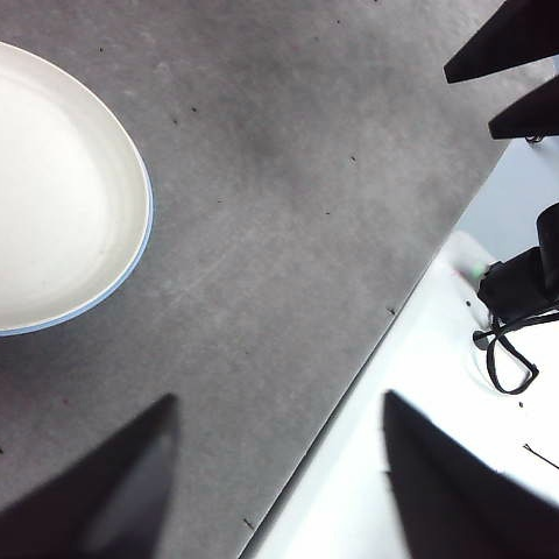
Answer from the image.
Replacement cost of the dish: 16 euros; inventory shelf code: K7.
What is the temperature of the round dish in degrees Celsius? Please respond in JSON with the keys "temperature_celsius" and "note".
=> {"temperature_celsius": null, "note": "The temperature cannot be determined from the photo."}
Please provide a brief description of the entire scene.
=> A pale round dish with a blue outer edge is partly visible at the left on a grey surface scattered with small dark specks. Beyond the diagonal edge of that surface is a white area, with a black object and a looped cord at the right. Dark, pointed shapes, some of them blurred, extend into the view from the right and the bottom.
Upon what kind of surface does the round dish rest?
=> A flat, mottled grey surface.
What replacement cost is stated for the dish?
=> 16 euros.
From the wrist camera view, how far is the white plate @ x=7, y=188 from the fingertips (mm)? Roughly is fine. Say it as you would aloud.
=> two hundred fifty-nine millimetres
